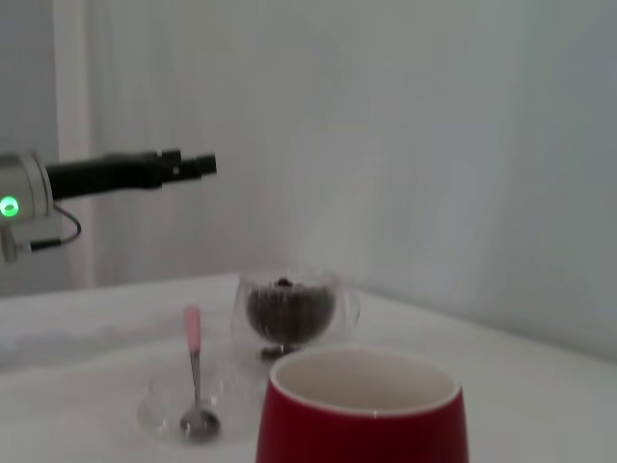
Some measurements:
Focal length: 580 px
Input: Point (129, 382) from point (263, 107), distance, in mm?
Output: About 488 mm.
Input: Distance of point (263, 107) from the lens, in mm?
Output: About 841 mm.
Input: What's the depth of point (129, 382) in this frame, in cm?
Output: About 46.2 cm.
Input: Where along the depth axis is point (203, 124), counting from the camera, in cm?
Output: About 95.8 cm.
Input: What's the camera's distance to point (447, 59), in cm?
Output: About 59.7 cm.
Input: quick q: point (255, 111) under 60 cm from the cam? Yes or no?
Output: No.
